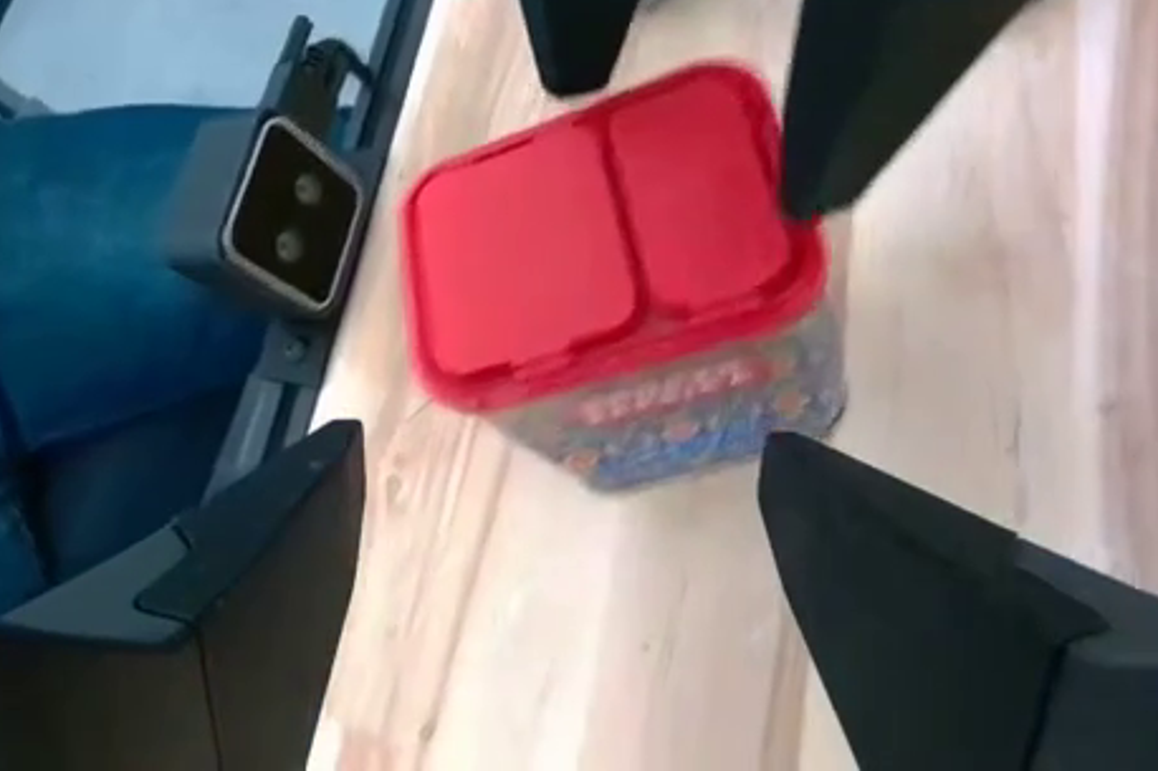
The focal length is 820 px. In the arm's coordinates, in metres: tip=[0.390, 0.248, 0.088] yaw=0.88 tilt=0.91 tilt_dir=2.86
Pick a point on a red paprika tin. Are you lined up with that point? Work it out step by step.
Red paprika tin: at (625, 327)
Going straight down, the gripper lands at: (718, 563)
Offset right in the image ≈ 0.008 m (measured parallel to the ground, though from here the point appears left of the landing spot)
Offset up in the image ≈ 0.021 m
Image right, in the arm's axes = (cos(yaw), sin(yaw)) = (cos(0.88), sin(0.88)) = (0.637, 0.771)
Image up, in the arm's axes = (-sin(yaw), cos(yaw)) = (-0.771, 0.637)
Move = offset right × image right + offset up × image up = 0.008 × (0.637, 0.771) + 0.021 × (-0.771, 0.637) = (-0.011, 0.020) m
Goal = tip + move = (0.390, 0.248) + (-0.011, 0.020) = (0.379, 0.268) m
Distance to move = √((-0.011)² + 0.020²) = 0.023 m
Lined up (within 0.02 m)? 0.023 ≥ 0.02, so no
